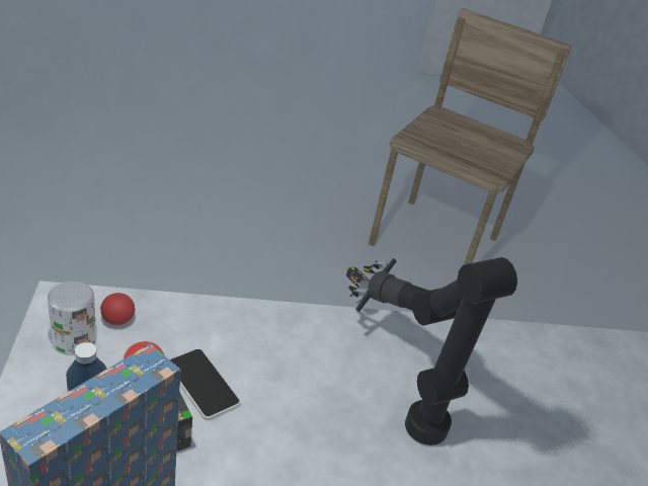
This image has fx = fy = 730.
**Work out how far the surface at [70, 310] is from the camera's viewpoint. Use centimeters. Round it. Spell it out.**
one hundred twenty centimetres

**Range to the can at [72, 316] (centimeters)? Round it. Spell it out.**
one hundred twenty centimetres

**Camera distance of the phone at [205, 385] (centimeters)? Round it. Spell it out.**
one hundred twenty-four centimetres

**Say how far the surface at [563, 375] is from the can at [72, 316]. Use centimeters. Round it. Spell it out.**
ninety-one centimetres

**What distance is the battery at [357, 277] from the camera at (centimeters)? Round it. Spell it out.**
one hundred thirty-eight centimetres

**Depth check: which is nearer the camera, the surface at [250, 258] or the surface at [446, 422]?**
the surface at [446, 422]

